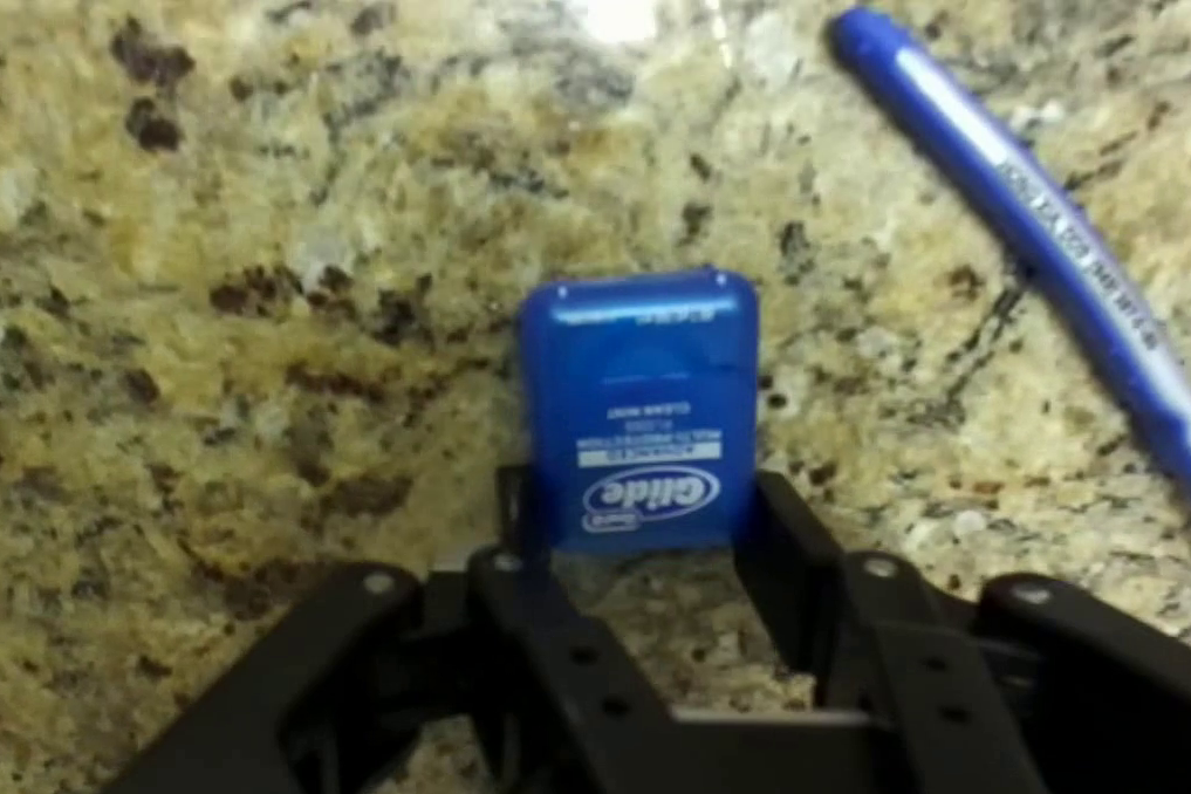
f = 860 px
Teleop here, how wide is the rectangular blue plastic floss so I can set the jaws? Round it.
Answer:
4 centimeters
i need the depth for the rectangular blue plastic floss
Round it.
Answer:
15 centimeters
